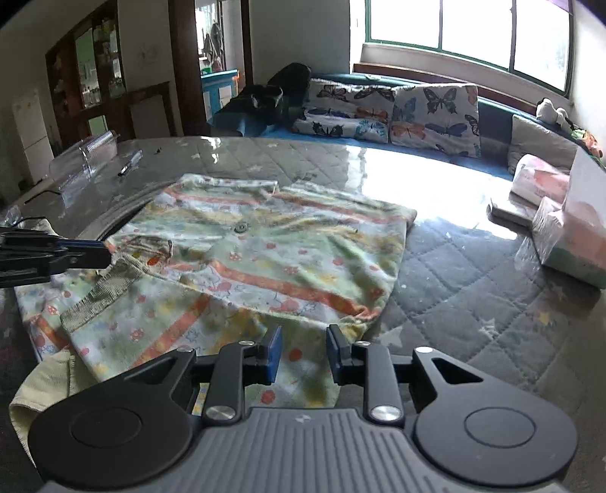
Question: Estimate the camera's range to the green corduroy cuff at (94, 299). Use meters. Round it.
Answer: 0.21 m

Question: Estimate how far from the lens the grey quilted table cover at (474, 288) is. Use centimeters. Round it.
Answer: 22 cm

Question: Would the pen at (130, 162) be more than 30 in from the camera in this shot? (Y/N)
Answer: N

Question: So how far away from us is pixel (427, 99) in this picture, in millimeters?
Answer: 1405 mm

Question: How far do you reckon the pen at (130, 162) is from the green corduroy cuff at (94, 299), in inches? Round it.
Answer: 17 in

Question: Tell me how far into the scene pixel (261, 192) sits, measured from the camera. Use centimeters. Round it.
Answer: 35 cm

